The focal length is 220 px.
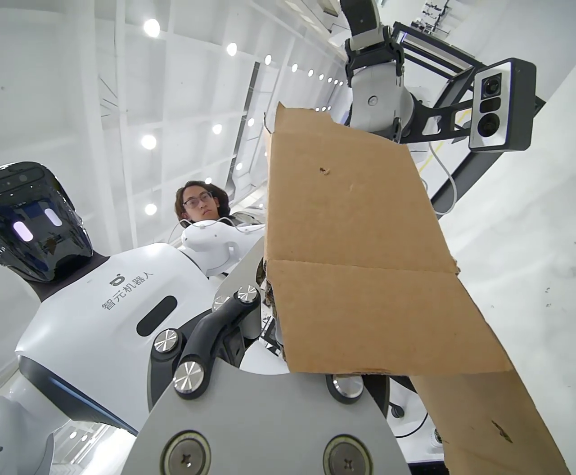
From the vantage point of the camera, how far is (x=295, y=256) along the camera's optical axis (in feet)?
0.248

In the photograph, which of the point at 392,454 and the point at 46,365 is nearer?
the point at 392,454

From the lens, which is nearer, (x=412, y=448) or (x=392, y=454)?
(x=392, y=454)

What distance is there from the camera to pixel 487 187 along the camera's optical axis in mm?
440

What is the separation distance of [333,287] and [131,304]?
1.092 feet

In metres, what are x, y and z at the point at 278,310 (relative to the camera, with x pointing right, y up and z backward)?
(0.001, -0.024, -0.063)

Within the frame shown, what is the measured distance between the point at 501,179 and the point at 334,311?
58.1 centimetres

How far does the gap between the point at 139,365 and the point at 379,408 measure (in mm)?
336

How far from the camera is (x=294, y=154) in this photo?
4.47 inches

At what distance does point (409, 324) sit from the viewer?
6.1cm

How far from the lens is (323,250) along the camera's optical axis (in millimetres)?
78

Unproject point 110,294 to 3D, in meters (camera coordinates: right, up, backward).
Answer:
(-0.232, -0.091, -0.301)

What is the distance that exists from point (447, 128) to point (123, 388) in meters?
0.478

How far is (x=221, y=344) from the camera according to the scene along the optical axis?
0.238ft

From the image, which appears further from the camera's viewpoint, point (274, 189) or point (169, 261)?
point (169, 261)

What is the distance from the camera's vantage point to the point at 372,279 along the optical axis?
7.1 cm

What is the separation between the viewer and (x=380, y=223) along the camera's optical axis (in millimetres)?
87
